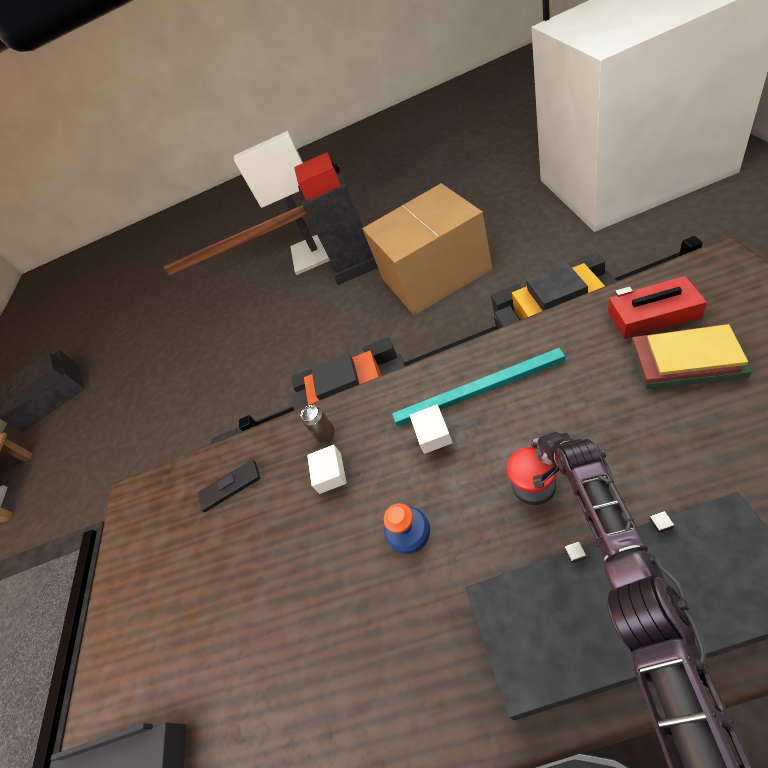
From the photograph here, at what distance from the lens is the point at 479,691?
0.894 meters

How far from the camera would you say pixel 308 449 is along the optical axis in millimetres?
1376

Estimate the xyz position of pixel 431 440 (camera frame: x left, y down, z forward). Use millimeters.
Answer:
(-120, 143, 1176)

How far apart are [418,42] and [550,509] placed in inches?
188.88

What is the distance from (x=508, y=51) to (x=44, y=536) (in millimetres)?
5541

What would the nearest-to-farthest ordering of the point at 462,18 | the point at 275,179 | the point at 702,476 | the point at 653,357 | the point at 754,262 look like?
the point at 702,476, the point at 653,357, the point at 754,262, the point at 275,179, the point at 462,18

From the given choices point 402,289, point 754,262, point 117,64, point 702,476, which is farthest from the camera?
point 117,64

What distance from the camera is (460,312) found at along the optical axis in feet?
8.706

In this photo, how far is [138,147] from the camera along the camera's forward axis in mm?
4464

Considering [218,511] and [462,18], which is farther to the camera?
[462,18]

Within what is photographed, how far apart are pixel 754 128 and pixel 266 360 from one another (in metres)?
3.238

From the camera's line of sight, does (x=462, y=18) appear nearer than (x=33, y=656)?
No

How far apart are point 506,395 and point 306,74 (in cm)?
436.3

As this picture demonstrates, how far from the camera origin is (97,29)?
3.794 meters

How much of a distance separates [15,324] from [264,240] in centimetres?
260.2

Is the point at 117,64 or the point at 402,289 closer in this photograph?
the point at 402,289

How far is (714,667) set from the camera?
2.659 feet

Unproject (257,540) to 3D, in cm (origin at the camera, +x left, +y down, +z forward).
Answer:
(33.8, 41.8, 124.5)

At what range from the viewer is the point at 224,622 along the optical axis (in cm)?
113.6

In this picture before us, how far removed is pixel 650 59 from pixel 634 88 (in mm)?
116

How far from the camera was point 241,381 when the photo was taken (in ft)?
9.464

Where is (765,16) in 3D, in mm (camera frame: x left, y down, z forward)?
(-1686, -1624, 2058)

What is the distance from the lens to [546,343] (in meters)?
1.338
